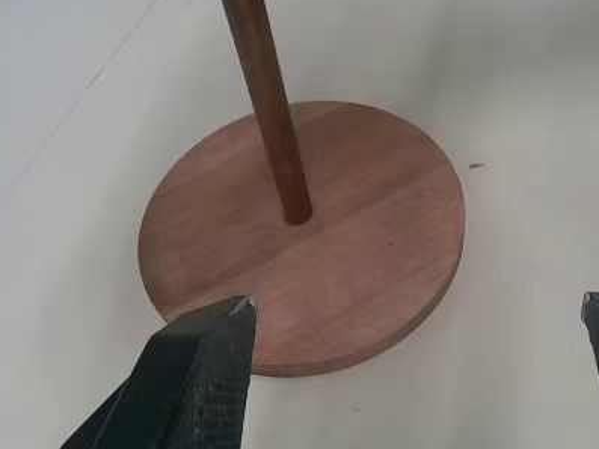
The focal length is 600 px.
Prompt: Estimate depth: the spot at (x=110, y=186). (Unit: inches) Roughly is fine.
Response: 12

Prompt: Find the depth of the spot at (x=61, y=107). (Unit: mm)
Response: 357

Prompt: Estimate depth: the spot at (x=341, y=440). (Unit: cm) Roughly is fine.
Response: 20

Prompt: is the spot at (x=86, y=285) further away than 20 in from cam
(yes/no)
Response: No.

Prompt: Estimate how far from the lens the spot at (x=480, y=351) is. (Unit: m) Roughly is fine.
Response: 0.21

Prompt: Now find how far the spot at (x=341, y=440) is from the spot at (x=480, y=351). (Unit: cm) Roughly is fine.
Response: 6

